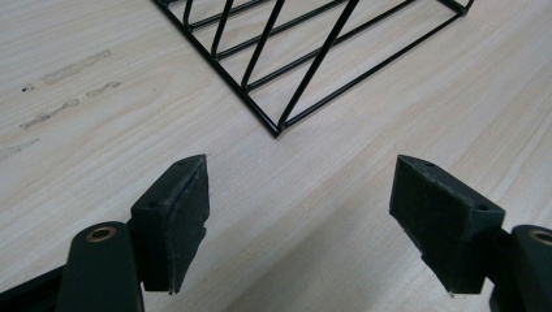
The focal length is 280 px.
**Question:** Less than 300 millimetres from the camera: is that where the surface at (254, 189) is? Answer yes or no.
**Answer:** Yes.

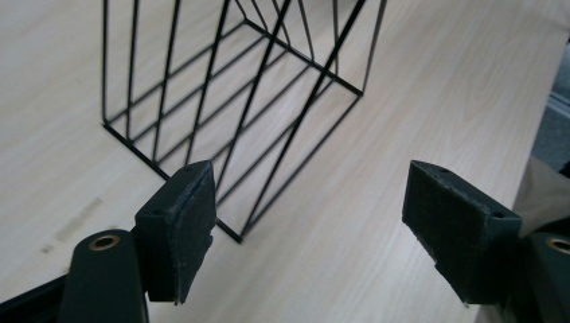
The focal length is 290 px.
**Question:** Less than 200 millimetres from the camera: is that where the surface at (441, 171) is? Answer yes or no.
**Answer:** Yes.

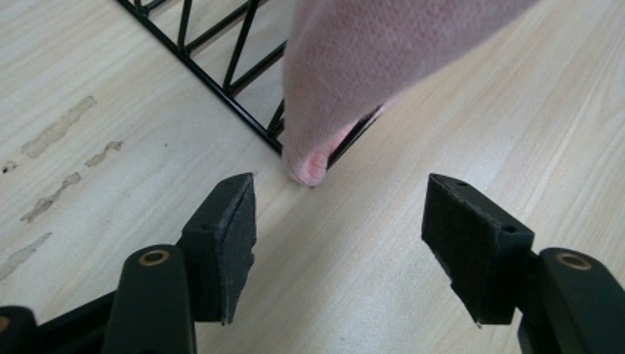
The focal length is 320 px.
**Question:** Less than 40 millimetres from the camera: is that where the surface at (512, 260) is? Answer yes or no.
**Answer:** No.

